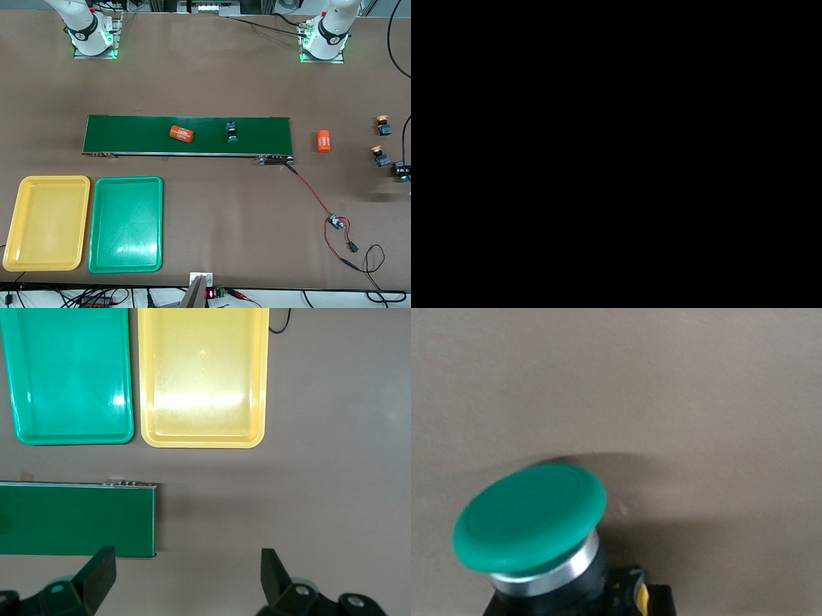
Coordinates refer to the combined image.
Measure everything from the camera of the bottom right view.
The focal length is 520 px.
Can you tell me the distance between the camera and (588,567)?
134 millimetres

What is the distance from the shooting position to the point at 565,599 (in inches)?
5.21

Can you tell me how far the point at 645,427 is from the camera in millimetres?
140

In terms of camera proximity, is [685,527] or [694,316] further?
[685,527]

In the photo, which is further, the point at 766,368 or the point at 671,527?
the point at 671,527

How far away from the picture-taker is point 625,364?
132mm

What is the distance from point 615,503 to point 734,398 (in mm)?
46

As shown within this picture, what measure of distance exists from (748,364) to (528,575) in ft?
0.248

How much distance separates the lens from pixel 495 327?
0.128m

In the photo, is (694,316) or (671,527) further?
(671,527)

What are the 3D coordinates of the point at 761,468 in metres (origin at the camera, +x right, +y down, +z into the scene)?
(0.040, 0.002, 0.145)

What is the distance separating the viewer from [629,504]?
15.3cm

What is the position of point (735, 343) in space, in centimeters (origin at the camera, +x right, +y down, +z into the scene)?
(3.0, -3.0, 12.8)

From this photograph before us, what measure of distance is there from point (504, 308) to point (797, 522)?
0.334 ft

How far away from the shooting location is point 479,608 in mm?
174

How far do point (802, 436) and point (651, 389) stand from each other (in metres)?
0.043

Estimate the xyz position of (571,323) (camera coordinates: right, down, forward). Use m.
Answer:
(-0.011, -0.035, 0.127)

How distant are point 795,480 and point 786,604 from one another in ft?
0.151

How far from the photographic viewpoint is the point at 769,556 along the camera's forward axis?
160 mm

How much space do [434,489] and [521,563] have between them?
0.149ft

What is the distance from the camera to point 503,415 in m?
0.140
